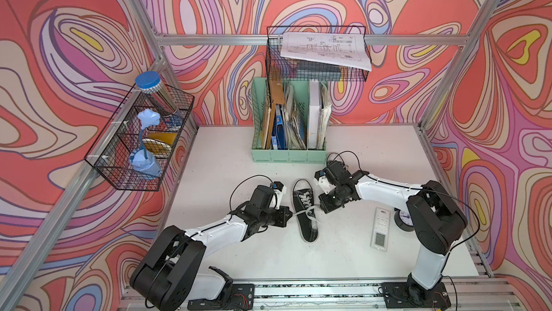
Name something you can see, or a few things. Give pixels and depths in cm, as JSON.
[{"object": "white book in organizer", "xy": [311, 144], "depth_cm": 110.1}, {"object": "green perforated file organizer", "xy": [258, 155], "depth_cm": 104.0}, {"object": "white remote control", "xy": [379, 234], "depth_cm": 85.8}]
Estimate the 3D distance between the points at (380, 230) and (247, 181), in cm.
51.2
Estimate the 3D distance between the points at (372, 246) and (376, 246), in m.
0.015
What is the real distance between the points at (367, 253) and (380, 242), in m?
0.061
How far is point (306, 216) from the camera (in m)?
0.873
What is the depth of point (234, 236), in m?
0.594
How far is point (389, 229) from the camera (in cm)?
88.5
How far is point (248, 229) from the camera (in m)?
0.638
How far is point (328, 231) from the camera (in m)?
0.888
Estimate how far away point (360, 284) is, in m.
0.783
